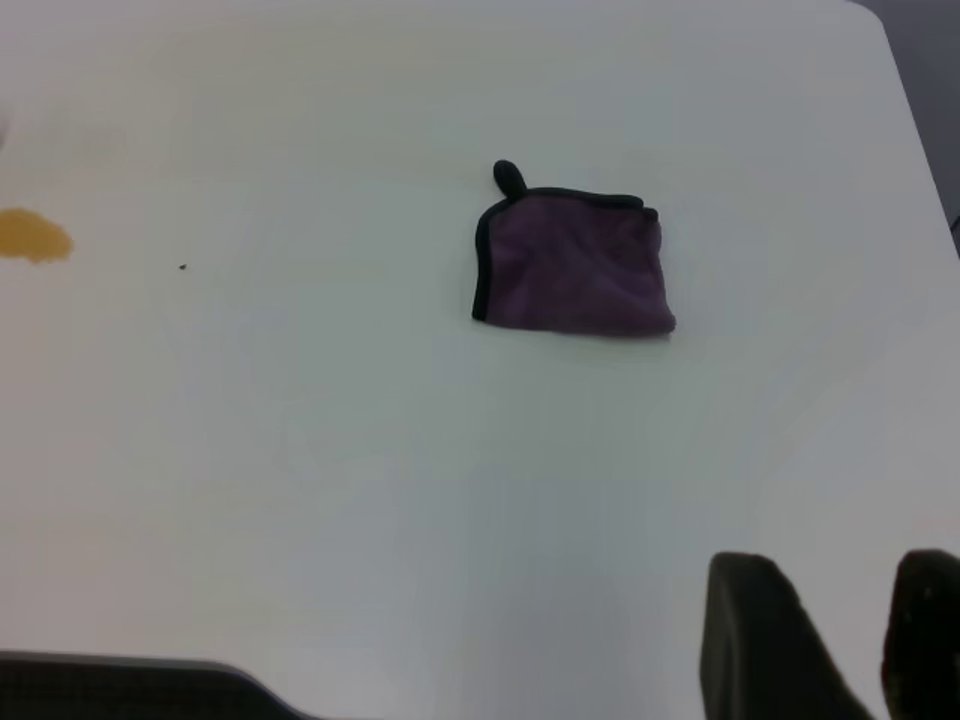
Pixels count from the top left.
<question>width check, the purple rag near (567, 258) vs 5 centimetres: is it wider
Return a boolean.</question>
<answer>true</answer>
